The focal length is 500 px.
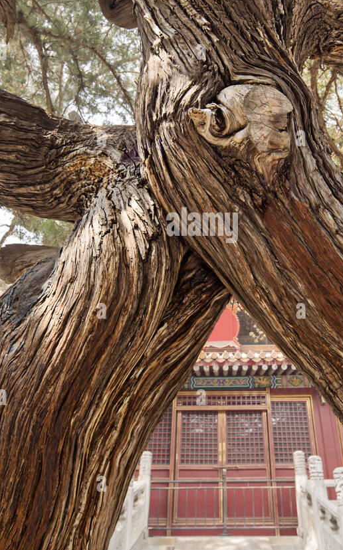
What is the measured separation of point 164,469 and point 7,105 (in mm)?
9984

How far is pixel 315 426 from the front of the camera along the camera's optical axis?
35.7 ft

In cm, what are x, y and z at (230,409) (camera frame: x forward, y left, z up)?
(1115, -133, -296)

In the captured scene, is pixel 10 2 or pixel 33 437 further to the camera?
pixel 10 2

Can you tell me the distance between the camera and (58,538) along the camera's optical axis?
1.39m

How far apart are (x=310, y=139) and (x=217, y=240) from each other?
418mm

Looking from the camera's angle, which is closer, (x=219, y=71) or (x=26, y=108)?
(x=219, y=71)

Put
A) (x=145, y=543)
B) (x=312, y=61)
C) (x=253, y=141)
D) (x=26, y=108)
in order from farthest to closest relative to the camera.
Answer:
(x=145, y=543) > (x=312, y=61) > (x=26, y=108) > (x=253, y=141)

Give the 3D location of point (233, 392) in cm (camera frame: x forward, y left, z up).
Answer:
(1127, -140, -261)

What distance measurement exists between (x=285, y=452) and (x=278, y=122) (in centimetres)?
1049

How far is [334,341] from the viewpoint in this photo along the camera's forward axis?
1.30 meters

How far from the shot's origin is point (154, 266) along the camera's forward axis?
150cm

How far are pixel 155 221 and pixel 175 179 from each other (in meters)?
0.15

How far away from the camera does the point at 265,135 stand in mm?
1302

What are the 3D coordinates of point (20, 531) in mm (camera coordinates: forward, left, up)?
(1321, 379, -647)

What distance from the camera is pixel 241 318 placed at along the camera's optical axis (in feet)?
43.6

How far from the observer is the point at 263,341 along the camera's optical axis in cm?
1224

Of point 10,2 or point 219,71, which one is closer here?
point 219,71

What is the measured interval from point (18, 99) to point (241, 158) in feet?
3.28

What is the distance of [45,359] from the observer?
4.67ft

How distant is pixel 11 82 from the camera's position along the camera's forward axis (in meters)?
5.58

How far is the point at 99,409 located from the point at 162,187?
2.22 feet

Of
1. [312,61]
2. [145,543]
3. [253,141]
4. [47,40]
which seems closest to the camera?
[253,141]
